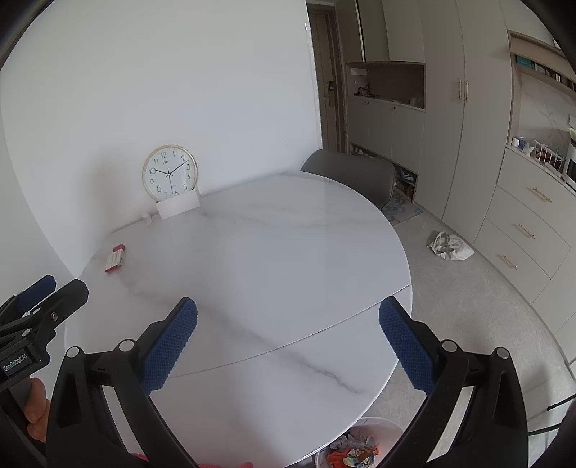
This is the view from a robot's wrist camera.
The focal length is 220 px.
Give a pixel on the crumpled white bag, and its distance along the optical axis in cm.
column 449, row 246, 141.2 centimeters
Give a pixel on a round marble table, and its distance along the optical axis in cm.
column 274, row 259, 61.6 centimeters
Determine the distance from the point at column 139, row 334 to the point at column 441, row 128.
roughly 219.8 centimeters
